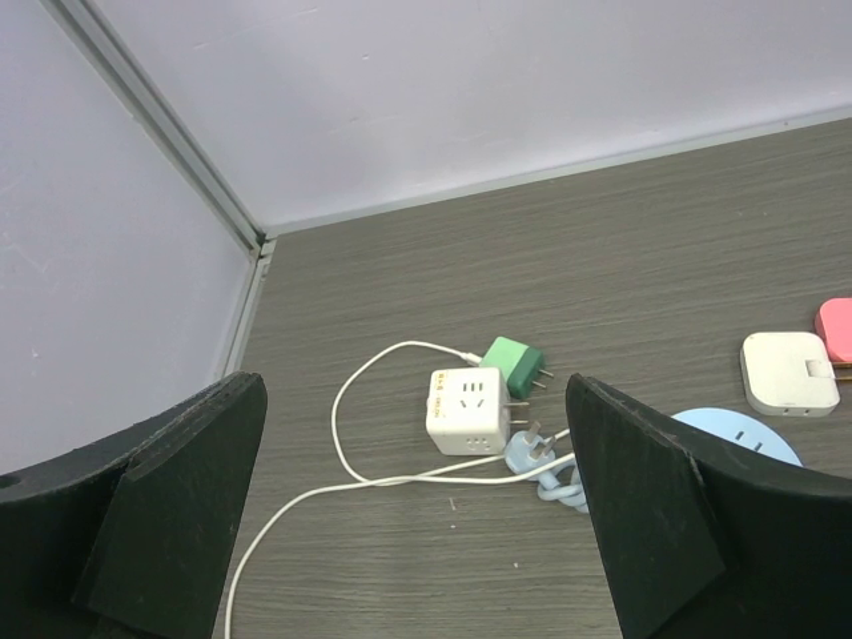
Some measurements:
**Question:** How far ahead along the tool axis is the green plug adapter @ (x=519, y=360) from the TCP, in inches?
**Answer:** about 7.0 in

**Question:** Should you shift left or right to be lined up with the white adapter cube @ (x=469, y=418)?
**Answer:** right

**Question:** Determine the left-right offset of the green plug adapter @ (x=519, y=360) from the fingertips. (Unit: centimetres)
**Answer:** 8.3 cm right

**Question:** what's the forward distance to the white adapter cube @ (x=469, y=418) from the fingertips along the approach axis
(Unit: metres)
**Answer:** about 0.113 m

